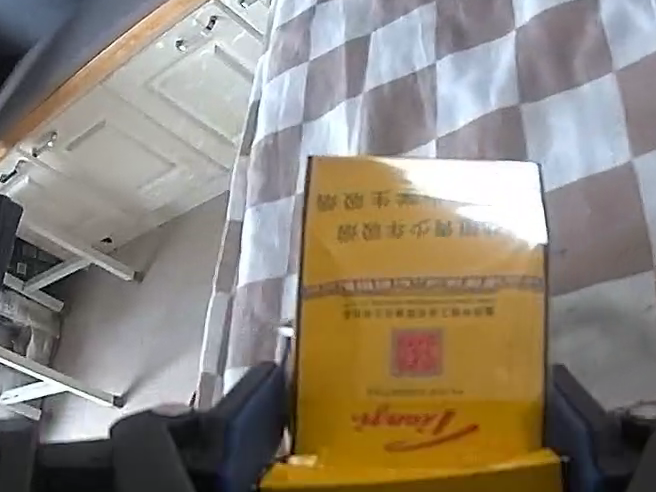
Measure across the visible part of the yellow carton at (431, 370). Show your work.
Actual size ≈ 4.4 cm
Edges: (297, 370), (546, 370)
Size in pixels = 546 - 297 = 249 px
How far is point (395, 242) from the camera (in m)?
0.14
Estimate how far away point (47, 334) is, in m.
1.88
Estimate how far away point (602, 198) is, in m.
0.23
